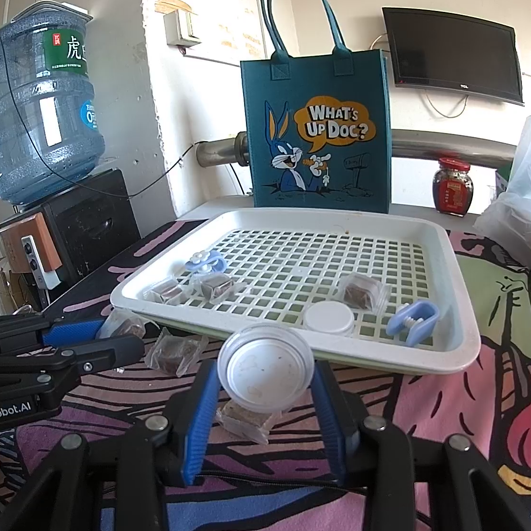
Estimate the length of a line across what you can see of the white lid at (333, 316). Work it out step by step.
Actual size ≈ 3.9 cm
Endpoints: (303, 314), (354, 319)
Size in pixels = √((354 − 303)² + (319 − 314)²) = 51 px
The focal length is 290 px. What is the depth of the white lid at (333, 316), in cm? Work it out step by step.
Distance from the camera = focal length × actual size / size in pixels = 290 × 3.9 / 51 = 22.2 cm
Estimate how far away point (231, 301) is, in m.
0.272
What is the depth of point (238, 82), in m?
0.726
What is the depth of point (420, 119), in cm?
119.4
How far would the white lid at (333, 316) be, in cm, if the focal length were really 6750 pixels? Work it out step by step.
Distance from the camera = focal length × actual size / size in pixels = 6750 × 3.9 / 51 = 516.2 cm
